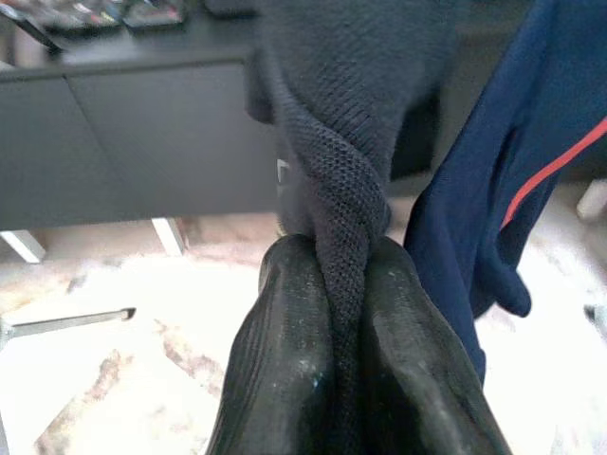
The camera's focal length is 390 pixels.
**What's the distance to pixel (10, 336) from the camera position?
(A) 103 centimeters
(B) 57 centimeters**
(B)

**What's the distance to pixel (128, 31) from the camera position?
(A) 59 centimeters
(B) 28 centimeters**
(A)

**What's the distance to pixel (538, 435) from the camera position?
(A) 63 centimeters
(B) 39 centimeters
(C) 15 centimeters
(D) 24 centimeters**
(A)

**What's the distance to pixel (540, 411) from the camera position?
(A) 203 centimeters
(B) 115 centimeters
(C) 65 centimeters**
(C)

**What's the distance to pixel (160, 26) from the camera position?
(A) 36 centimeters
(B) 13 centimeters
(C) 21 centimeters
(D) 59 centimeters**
(D)

